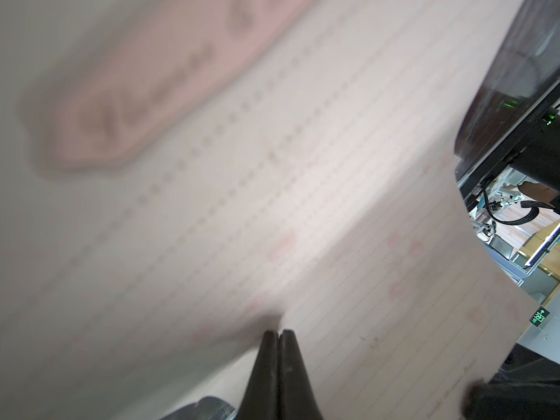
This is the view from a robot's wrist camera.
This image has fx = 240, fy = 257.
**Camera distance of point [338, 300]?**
115 millimetres.

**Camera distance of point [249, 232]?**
64 millimetres.

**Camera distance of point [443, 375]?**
119 millimetres.

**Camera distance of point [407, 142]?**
77 millimetres.

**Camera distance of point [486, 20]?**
66 millimetres.

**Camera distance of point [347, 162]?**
68 millimetres.

